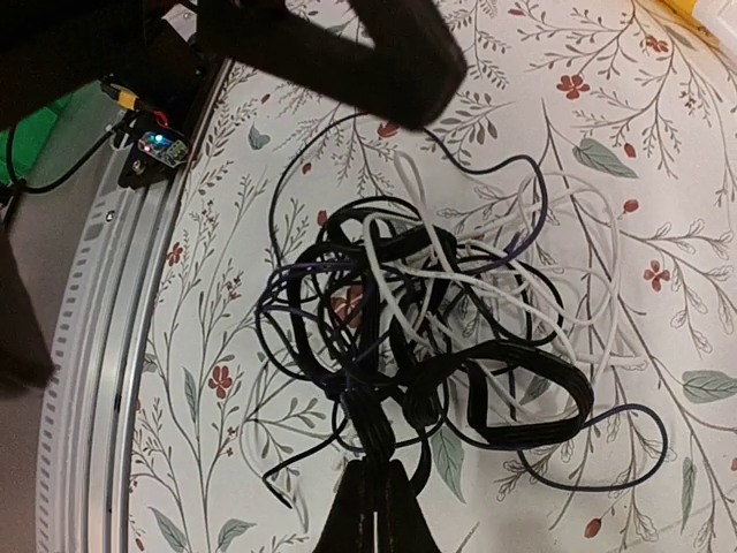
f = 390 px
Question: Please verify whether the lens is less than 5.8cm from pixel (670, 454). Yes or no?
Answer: No.

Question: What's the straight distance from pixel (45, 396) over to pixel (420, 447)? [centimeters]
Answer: Best guess: 30.2cm.

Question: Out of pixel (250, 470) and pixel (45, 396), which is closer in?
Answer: Pixel (250, 470) sits closer.

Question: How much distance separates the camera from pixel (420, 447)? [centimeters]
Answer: Estimated at 14.0cm.

